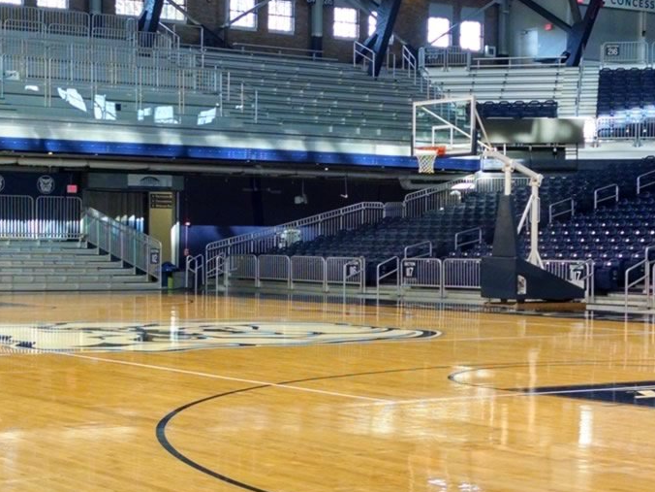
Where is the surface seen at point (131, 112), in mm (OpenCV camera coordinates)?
(-4690, -3186, 35470)

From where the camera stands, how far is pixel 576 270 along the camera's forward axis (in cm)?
2856

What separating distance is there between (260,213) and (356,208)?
309 cm

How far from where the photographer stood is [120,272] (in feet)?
116

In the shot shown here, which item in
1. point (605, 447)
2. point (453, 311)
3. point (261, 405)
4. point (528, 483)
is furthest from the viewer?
point (453, 311)

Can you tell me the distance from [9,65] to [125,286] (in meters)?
6.15

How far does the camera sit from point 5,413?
10934 mm

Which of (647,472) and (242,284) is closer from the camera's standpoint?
(647,472)

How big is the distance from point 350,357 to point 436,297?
43.4 feet

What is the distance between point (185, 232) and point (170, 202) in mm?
907

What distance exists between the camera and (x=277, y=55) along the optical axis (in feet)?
136

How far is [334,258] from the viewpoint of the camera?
33695 millimetres

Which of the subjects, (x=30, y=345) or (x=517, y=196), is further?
(x=517, y=196)

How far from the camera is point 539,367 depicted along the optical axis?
1546 centimetres

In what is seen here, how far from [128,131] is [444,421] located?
1001 inches

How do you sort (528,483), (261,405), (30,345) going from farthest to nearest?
(30,345), (261,405), (528,483)

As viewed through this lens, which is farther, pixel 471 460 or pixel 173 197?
pixel 173 197

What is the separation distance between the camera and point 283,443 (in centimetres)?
952

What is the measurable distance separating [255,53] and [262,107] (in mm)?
3500

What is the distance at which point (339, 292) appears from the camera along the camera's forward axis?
32.6m

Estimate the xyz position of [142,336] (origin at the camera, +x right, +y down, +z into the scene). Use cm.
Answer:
(-245, 120, 1958)

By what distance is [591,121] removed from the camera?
40.5 metres

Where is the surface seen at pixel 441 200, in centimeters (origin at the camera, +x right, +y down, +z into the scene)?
(300, -119, 3914)
